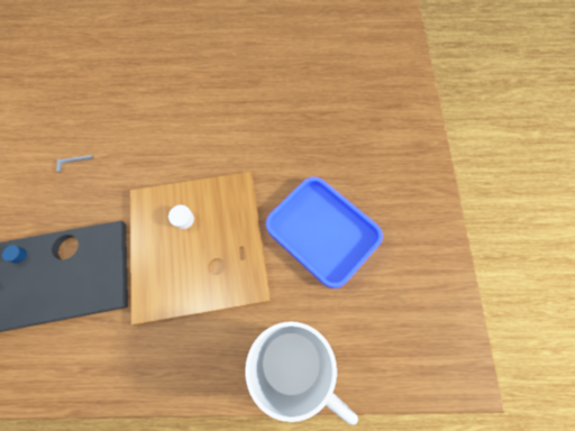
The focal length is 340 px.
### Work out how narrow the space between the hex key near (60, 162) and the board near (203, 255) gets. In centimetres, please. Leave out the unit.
8.8

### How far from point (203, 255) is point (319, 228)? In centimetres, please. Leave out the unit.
16.0

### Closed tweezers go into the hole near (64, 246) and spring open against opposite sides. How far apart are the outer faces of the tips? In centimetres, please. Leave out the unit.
3.5

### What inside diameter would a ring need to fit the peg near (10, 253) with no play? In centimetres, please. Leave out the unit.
2.1

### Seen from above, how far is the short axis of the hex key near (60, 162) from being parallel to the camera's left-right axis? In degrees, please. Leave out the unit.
82

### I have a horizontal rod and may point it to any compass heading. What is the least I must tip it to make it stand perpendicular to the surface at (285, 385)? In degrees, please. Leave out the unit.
90

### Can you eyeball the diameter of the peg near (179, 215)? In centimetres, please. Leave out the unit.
2.8

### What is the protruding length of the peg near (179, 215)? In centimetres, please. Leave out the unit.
1.7

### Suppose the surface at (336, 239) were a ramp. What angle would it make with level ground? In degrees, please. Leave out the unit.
0

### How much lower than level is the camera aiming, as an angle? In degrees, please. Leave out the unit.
70

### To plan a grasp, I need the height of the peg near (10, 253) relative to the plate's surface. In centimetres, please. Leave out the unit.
1.4

